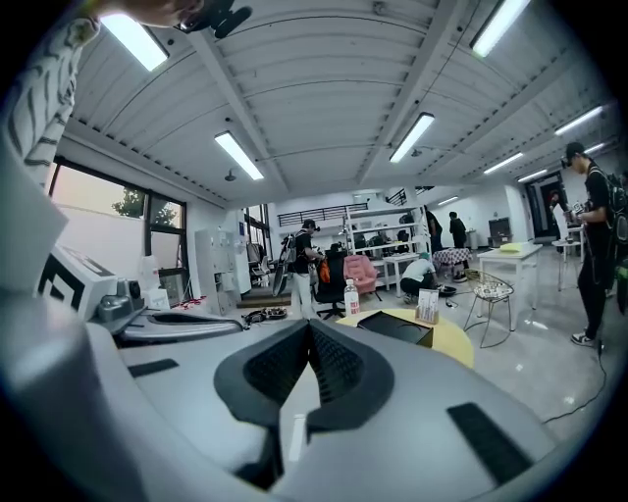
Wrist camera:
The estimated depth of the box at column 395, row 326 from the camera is 0.5 meters.
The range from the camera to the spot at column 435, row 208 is 4.9 meters.
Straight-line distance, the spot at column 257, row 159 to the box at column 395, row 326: 2.9 meters.
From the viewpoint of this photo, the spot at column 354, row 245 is 3.1 meters away.
